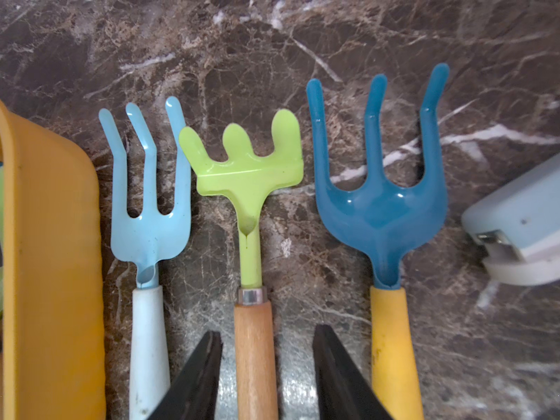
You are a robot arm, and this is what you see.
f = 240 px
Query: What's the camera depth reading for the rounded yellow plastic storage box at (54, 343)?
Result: 5.1 inches.
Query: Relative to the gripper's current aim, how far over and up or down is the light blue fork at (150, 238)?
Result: The move is 3.0 inches to the left and 0.0 inches up.
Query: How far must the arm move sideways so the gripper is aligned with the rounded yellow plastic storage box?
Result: Estimate: 4.5 inches to the left.
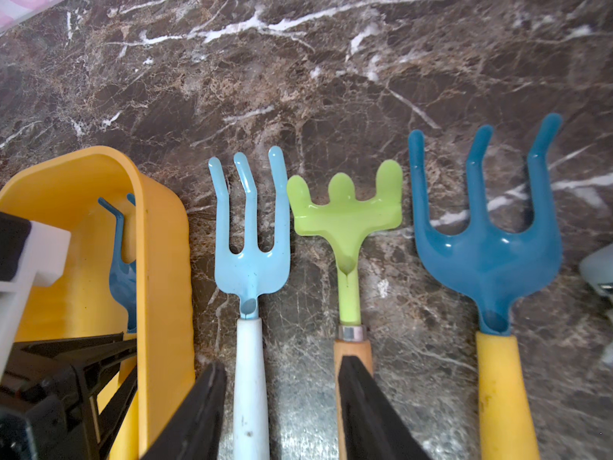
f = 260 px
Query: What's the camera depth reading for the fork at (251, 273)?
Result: 7.6 inches.
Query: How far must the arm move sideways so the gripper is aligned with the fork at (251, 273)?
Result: Estimate: 0.7 inches to the left.
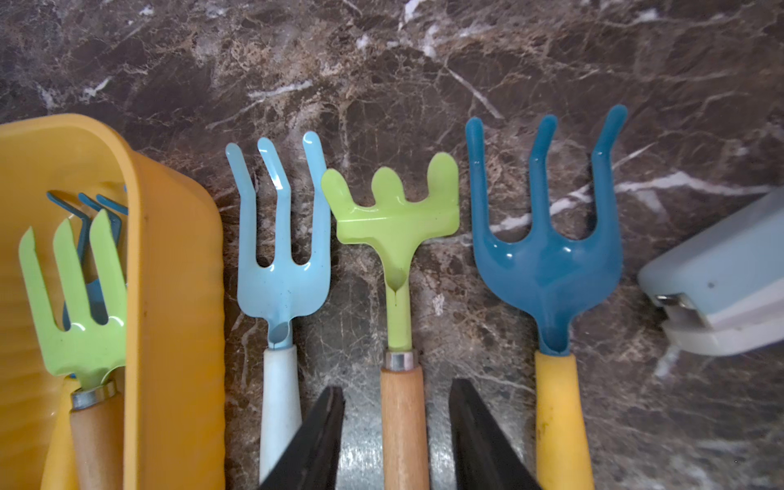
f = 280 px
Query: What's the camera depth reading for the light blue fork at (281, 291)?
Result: 6.5 inches.
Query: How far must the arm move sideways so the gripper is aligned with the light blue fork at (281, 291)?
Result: Estimate: 2.6 inches to the left.
